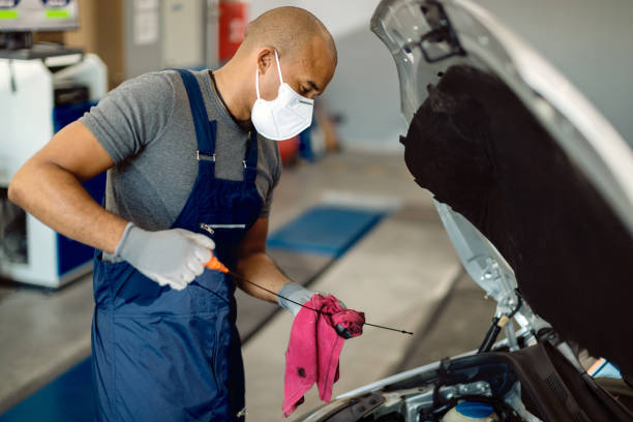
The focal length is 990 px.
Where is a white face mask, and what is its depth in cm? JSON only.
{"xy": [281, 111], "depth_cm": 187.4}
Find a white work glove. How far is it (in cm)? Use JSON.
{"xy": [166, 253], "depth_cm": 163.0}
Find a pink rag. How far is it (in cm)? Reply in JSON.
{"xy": [317, 349], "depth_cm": 182.2}
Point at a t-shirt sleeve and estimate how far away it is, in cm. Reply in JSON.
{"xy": [131, 115], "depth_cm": 169.6}
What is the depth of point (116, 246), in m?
1.629
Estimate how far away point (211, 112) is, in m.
1.814
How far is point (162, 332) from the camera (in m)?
1.794
